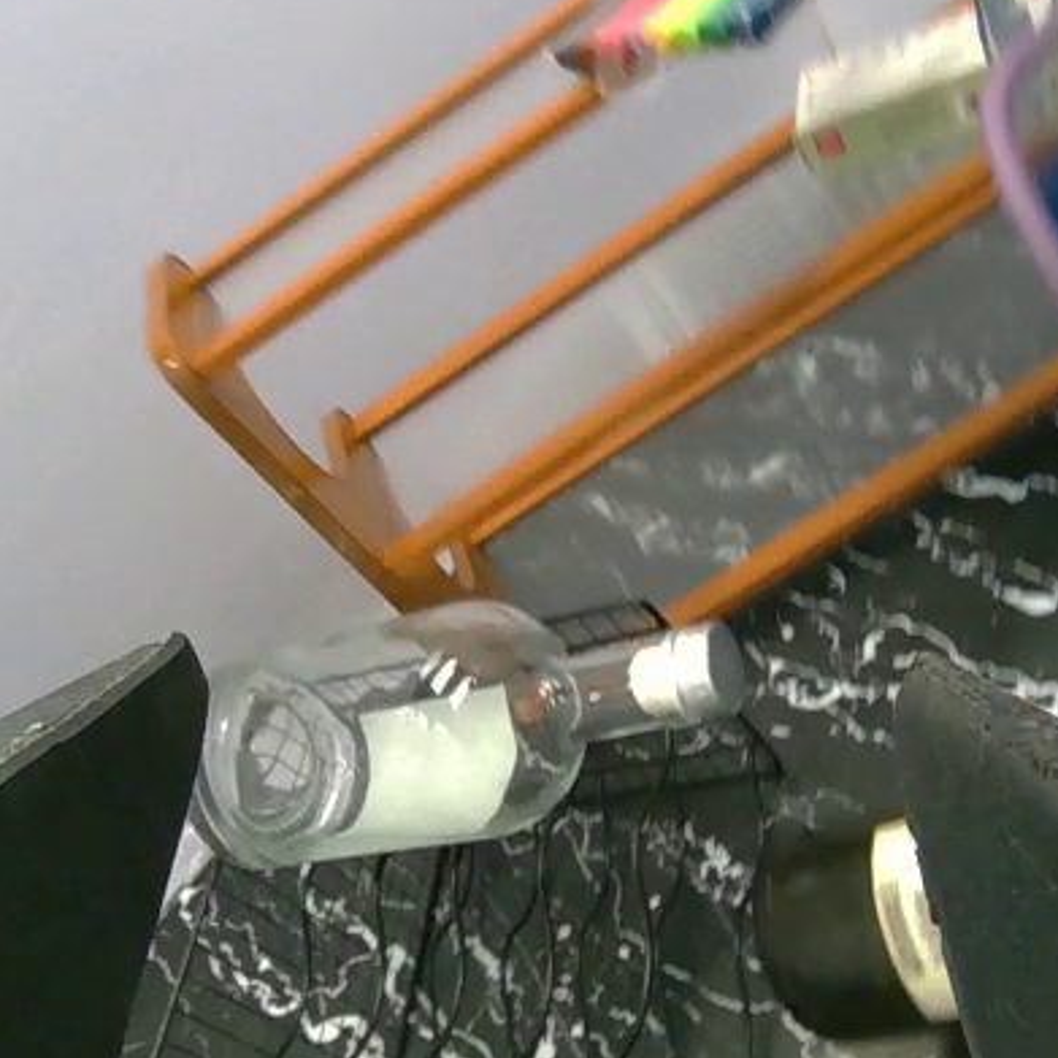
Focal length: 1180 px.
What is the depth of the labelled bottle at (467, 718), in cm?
45.2
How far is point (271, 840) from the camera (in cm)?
47.4
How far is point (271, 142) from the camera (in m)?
0.683
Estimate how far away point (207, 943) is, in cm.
68.3
